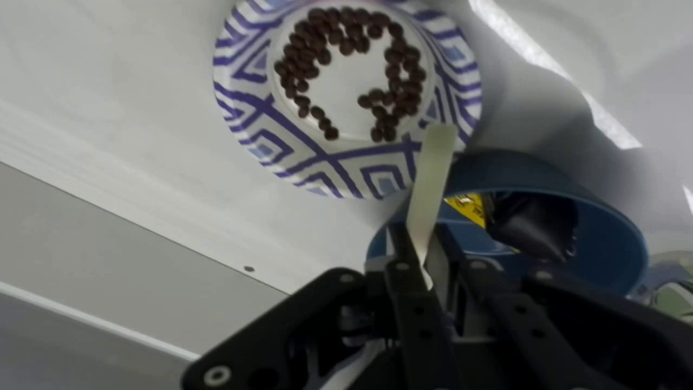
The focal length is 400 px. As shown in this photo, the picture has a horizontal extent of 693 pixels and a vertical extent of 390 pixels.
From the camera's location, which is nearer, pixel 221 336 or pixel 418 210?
pixel 418 210

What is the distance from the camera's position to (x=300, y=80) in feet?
0.83

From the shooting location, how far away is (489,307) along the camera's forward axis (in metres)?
0.10

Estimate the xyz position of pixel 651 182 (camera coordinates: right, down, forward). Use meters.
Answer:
(0.207, -0.010, 0.271)

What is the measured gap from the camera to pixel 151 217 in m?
0.41

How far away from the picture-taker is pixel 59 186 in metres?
0.39

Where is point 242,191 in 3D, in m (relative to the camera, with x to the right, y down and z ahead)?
(-0.094, -0.005, 0.353)

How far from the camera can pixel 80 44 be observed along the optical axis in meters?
0.26

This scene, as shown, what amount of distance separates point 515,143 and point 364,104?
4.10 inches

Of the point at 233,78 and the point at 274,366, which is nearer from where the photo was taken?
the point at 274,366

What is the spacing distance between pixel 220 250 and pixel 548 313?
0.38 m

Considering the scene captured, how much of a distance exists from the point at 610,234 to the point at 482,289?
18.9cm

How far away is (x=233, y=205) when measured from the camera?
37.0 cm

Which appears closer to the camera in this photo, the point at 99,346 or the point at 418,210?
the point at 418,210

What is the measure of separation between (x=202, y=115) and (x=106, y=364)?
268 millimetres

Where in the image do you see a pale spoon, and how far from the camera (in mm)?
[431,173], 149 mm

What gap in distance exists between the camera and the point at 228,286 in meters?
0.45

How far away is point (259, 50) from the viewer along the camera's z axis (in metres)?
0.23
